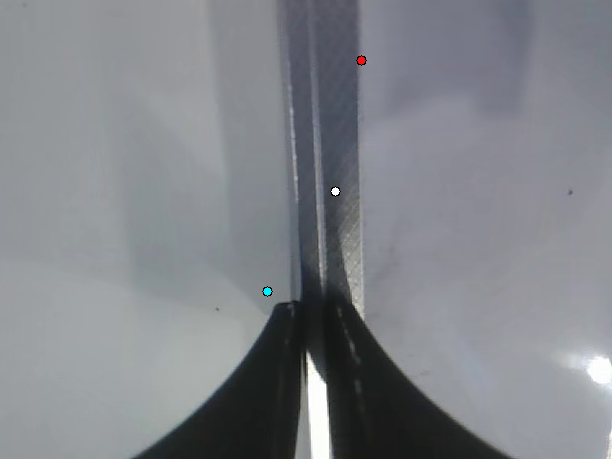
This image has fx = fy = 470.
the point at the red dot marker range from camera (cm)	11.1
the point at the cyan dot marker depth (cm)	12.7
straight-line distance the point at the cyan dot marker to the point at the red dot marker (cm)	6.4
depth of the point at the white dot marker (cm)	12.0
